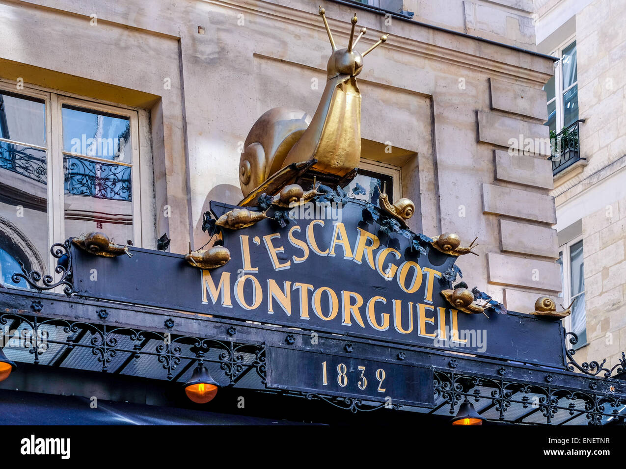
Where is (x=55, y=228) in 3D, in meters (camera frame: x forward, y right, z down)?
(10.48, -2.18, -0.05)

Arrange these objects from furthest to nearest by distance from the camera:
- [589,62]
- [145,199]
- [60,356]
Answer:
[589,62] → [145,199] → [60,356]

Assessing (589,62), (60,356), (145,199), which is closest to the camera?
(60,356)

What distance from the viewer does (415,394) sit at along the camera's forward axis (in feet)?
32.2

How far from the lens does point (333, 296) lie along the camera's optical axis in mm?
10078

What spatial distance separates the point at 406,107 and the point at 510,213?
59.3 inches

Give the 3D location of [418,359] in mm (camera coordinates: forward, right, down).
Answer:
(9991, 851, 1007)

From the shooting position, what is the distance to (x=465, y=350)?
1047cm

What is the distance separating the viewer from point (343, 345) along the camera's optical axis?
31.8 ft

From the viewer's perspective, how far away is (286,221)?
10.1m

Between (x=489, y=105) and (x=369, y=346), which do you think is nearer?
(x=369, y=346)

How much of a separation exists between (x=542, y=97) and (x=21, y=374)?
6575 mm

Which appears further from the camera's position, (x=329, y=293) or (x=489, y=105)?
(x=489, y=105)

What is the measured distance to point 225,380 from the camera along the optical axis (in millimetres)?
9829

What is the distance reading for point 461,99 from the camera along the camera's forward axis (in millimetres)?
12802

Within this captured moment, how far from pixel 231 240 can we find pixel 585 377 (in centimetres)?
335

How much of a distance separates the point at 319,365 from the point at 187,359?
1014mm

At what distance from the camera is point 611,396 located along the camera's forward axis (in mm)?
10777

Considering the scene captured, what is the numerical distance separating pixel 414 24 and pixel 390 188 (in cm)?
172

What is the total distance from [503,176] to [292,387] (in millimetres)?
4345

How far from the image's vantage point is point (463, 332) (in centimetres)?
1061

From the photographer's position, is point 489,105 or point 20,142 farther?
point 489,105
